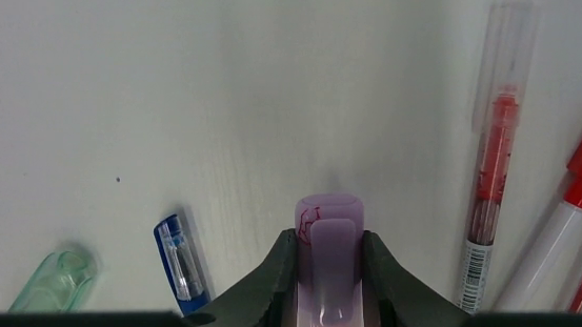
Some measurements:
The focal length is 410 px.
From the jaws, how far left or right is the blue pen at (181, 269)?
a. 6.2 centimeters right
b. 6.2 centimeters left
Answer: b.
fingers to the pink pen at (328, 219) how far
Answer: 1.6 centimeters
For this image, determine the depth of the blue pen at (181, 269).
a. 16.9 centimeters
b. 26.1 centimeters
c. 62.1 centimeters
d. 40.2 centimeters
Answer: a.
